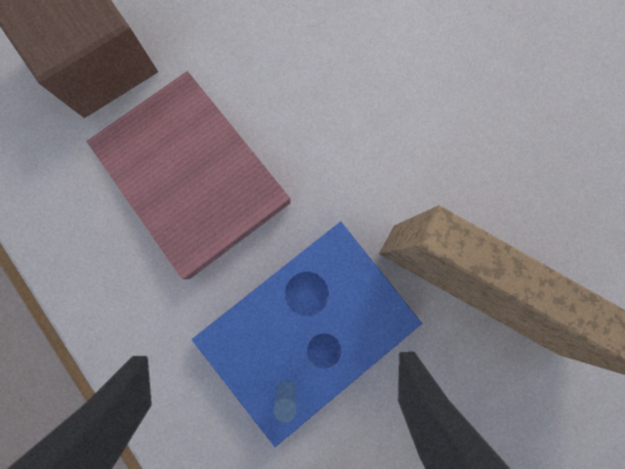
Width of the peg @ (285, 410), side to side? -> 0.3 inches
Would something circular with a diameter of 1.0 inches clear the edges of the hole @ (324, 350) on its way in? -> No
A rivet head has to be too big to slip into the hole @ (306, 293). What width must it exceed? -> 0.7 inches
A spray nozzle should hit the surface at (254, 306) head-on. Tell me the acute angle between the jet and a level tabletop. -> 90°
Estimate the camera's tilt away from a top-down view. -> 6°
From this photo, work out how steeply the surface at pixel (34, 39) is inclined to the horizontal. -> 0°
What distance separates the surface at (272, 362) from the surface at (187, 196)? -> 3.1 inches
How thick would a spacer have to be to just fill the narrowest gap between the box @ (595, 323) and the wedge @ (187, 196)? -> 1.8 inches
